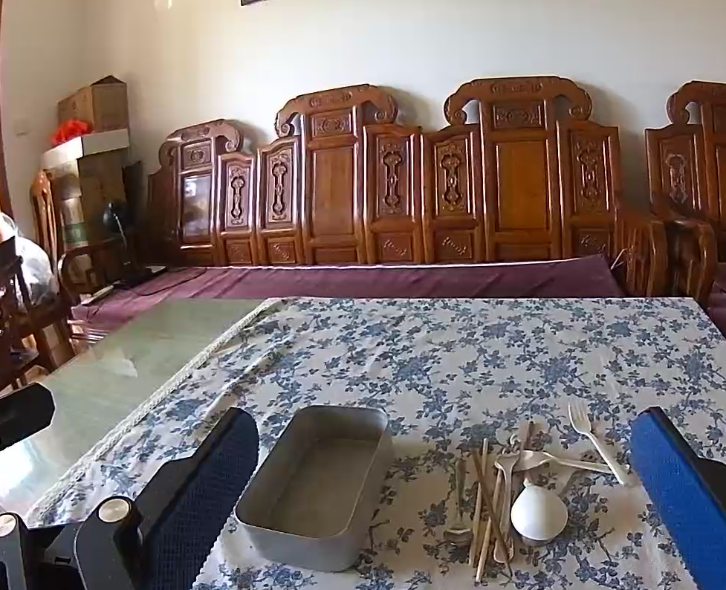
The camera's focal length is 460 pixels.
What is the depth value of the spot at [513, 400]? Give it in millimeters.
607

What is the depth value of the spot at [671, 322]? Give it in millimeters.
721

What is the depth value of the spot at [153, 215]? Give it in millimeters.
2131

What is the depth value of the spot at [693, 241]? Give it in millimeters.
892

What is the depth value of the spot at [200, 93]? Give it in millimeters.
1925

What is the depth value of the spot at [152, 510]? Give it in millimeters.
77

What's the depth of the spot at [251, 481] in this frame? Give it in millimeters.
449

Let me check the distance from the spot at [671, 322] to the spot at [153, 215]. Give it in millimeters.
2218

